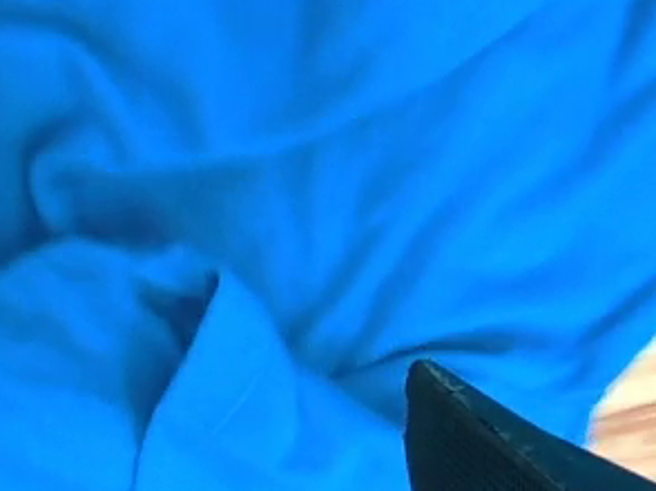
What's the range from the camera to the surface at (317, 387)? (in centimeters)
28.2 cm
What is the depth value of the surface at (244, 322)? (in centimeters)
25.7 cm
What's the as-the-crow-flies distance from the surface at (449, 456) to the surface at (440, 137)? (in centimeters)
17.6 cm
